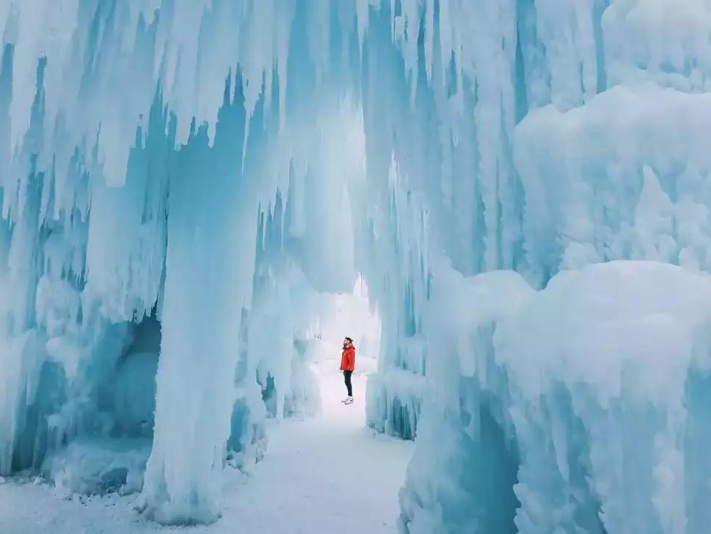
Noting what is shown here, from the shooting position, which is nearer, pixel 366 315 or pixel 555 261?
pixel 555 261

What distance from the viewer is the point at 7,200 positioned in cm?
584

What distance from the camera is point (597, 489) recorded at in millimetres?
2271

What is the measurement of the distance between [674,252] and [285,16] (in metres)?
3.48

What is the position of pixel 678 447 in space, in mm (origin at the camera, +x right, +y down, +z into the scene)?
(1340, 746, 2153)

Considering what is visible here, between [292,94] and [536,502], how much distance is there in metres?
4.55

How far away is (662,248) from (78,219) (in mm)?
7348

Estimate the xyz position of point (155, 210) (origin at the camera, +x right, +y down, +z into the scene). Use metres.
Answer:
(-2.71, -0.76, 6.88)

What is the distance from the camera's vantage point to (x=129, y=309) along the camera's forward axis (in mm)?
7348

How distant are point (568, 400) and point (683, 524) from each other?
0.62 meters

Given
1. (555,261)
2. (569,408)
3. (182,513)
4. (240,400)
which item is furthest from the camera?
(240,400)

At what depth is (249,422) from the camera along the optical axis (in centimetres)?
819

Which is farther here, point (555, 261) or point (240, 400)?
point (240, 400)

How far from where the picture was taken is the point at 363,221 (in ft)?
32.1

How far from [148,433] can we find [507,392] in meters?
6.88

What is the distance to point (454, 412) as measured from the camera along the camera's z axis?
10.5 feet

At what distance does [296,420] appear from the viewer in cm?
1203

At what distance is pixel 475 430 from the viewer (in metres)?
3.07

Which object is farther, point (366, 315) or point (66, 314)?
point (366, 315)

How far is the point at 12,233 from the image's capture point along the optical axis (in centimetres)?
734

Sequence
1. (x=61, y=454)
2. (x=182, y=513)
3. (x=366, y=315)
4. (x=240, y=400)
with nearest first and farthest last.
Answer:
(x=182, y=513)
(x=61, y=454)
(x=240, y=400)
(x=366, y=315)

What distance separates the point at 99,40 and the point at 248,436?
19.6 feet

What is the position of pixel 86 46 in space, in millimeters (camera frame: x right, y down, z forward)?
(-2325, -1901, 4373)
